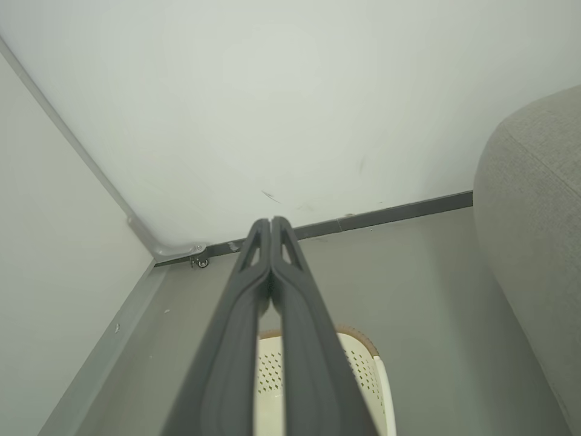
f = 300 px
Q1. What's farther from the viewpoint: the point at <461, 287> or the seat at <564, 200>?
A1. point at <461, 287>

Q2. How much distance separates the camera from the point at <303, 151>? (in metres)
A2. 0.782

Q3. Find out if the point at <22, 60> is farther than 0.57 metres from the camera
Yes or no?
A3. Yes.

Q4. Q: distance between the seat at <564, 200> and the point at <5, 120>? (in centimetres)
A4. 107.6

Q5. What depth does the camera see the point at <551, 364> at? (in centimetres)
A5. 35.6

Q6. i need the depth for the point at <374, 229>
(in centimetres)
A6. 86.8

